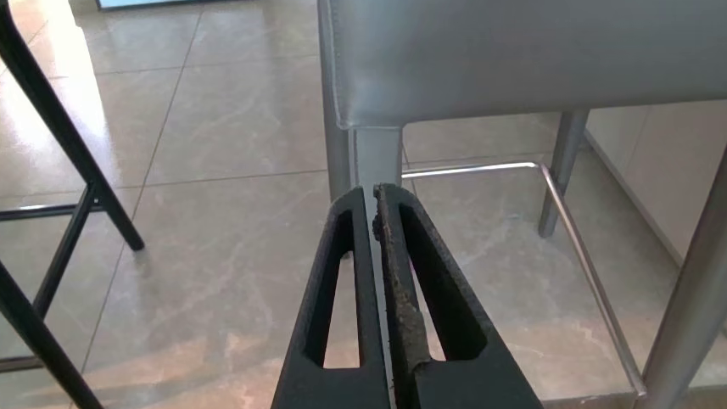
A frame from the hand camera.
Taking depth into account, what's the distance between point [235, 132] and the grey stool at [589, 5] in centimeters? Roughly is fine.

112 cm

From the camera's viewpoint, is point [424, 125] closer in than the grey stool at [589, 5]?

no

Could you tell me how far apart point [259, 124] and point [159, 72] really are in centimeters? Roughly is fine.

47 cm

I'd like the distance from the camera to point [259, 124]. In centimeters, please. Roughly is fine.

140 cm

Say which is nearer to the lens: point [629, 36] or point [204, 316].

point [629, 36]

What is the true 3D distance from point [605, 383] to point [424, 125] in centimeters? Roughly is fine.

74 cm

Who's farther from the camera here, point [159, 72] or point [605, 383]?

point [159, 72]

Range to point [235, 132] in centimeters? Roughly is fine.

137 cm

